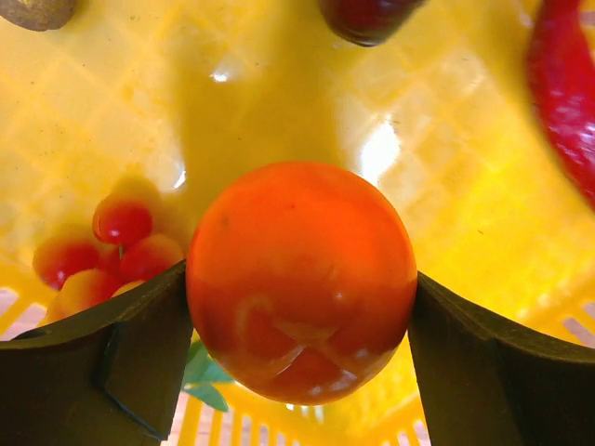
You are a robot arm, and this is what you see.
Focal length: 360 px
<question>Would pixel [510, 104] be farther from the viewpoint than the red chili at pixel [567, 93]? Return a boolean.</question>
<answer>True</answer>
